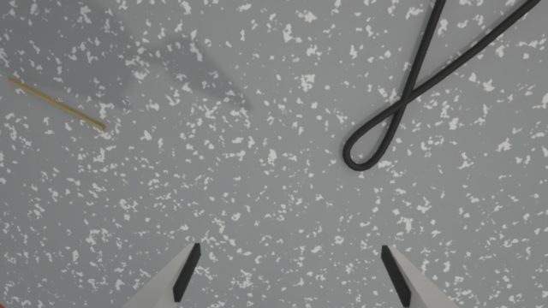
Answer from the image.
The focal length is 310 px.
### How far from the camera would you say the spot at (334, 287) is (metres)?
~0.263 m

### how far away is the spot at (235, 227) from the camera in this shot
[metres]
~0.255 m

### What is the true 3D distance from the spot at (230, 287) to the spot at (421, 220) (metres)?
~0.170 m

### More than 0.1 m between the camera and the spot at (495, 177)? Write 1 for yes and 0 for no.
1

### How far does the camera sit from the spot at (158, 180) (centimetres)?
~24.8 cm

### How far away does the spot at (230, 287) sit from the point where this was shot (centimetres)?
~27.2 cm

